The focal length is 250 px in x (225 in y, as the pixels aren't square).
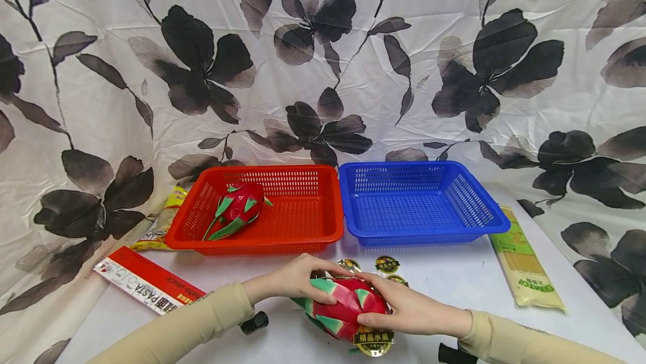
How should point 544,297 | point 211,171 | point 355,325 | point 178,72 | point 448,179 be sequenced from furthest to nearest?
point 448,179 > point 211,171 > point 178,72 > point 544,297 > point 355,325

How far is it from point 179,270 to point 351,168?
481mm

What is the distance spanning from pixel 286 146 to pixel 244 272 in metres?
0.374

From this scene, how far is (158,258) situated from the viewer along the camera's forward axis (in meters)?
0.557

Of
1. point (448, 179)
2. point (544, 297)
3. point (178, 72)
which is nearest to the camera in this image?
point (544, 297)

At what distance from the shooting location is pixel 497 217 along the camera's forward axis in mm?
541

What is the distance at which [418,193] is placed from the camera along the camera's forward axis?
0.731 metres

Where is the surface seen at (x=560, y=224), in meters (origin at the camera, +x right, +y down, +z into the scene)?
(0.558, 0.119, 0.597)

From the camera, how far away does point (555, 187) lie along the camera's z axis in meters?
0.578

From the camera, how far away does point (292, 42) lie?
0.500 metres

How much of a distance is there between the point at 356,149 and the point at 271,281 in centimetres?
44.7

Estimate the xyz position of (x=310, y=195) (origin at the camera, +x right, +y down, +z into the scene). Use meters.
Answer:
(-0.059, 0.047, 0.708)

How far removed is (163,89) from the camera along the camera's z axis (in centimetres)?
55.4

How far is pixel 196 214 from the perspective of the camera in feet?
1.855

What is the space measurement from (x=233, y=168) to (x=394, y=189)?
470mm

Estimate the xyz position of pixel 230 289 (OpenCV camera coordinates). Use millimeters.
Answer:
(-142, 169, 343)

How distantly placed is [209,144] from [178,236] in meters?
0.300

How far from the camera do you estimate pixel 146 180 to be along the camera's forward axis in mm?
575

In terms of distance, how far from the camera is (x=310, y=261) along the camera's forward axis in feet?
1.270

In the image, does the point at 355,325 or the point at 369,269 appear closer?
the point at 355,325

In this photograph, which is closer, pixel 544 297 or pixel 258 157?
pixel 544 297

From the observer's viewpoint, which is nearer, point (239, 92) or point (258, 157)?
point (239, 92)

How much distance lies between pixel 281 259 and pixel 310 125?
14.85 inches
